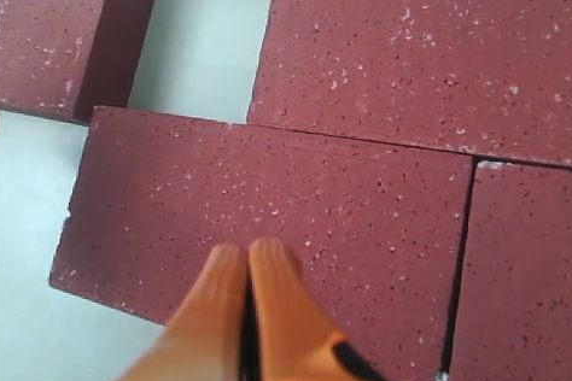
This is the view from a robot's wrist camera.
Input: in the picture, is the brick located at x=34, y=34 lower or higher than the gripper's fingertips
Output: In the picture, the brick located at x=34, y=34 appears higher than the gripper's fingertips.
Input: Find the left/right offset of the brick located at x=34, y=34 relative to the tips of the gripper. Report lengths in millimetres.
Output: Best guess: 159 mm to the left.
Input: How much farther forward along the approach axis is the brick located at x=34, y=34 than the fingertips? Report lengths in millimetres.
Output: 341 mm in the pointing direction.
